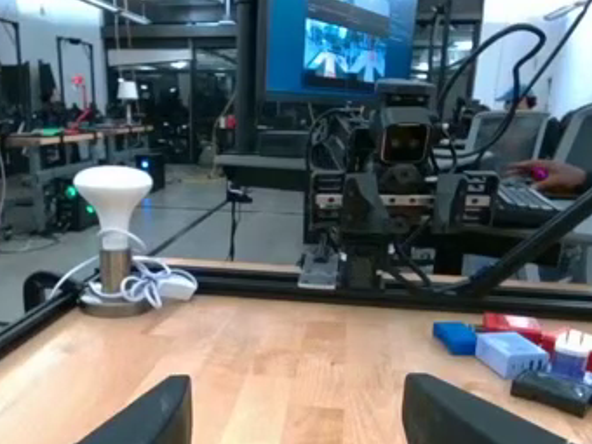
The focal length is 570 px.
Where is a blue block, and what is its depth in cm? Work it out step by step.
Pixel: (507, 350)
Endpoints: (477, 356), (547, 356)
Span in the image = 547 − 477 = 70 px
Physical span ≈ 6.6 cm
Distance = focal length × physical span ÷ span in the image = 570 × 6.6 ÷ 70 = 53.7 cm
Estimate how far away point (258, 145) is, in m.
1.256
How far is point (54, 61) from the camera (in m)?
5.095
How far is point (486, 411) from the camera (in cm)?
8.6
